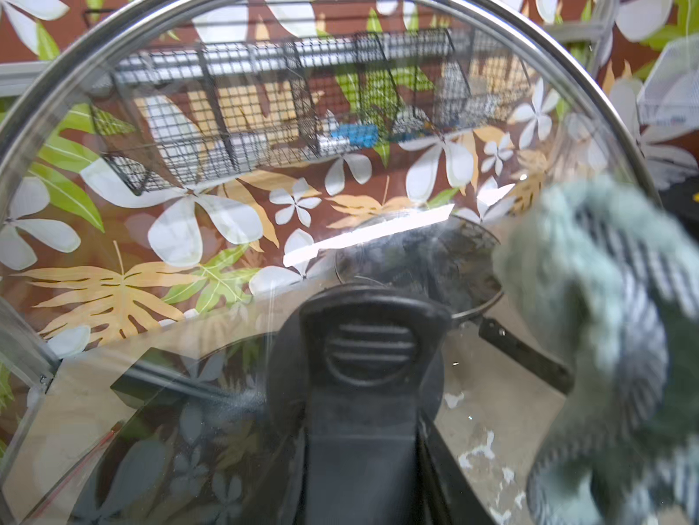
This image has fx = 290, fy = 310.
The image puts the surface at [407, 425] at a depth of 8cm.
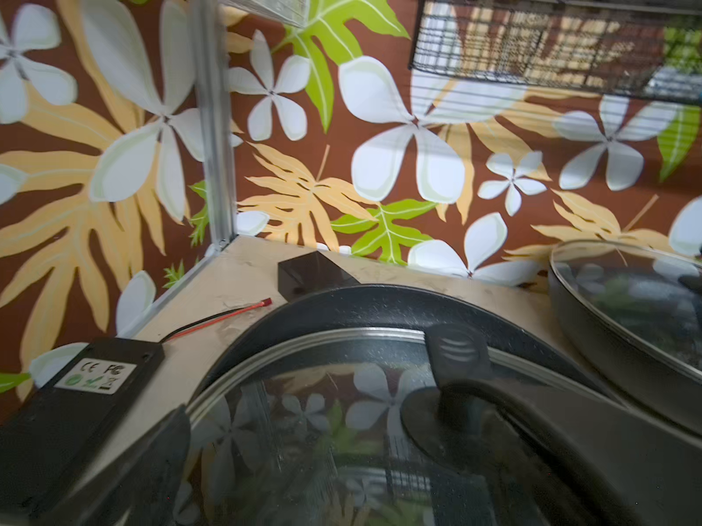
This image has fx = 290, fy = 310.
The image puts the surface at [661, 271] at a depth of 45cm.
